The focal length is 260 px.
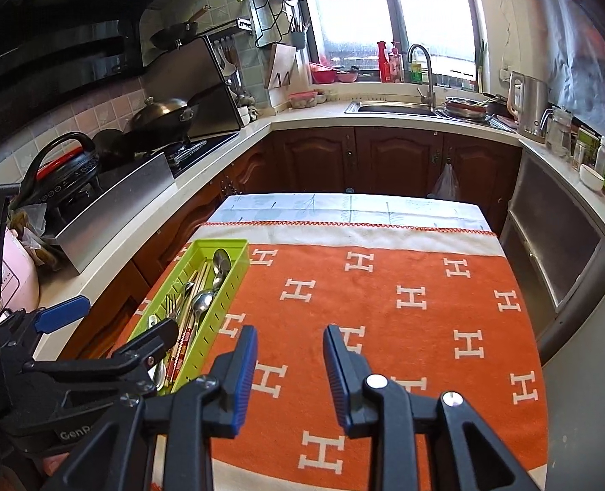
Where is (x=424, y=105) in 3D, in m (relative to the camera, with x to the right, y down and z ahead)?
(0.659, -0.760, 1.132)

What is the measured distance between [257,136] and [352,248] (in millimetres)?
668

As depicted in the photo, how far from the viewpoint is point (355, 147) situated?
1.003 metres

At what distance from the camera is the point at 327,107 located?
1.160 metres

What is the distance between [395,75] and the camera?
1.207 metres

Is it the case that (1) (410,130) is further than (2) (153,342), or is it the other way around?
(1) (410,130)

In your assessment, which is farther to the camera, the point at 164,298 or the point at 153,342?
the point at 164,298

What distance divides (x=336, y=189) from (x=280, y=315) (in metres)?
0.876

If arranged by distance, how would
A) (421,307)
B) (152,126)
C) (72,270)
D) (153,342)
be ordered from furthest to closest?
(152,126), (72,270), (421,307), (153,342)

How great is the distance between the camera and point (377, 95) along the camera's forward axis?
127.4 cm

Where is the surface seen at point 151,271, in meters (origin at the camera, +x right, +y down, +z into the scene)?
(-0.339, 0.053, 0.510)

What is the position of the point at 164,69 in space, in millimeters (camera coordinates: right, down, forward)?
(-585, -790, 820)

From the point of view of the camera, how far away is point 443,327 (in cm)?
30.7

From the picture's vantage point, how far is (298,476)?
18.6 cm

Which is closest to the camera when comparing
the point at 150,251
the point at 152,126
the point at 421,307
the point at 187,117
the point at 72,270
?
the point at 421,307

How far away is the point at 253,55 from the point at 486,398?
1405 millimetres

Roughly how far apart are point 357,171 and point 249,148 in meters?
0.459

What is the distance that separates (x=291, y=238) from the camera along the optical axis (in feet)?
1.654

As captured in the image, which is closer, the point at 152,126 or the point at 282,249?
the point at 282,249

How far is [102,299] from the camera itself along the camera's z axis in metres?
0.379

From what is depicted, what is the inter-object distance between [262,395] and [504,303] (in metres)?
0.386

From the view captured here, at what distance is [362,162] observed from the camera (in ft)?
3.390

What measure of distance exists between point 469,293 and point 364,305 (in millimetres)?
175
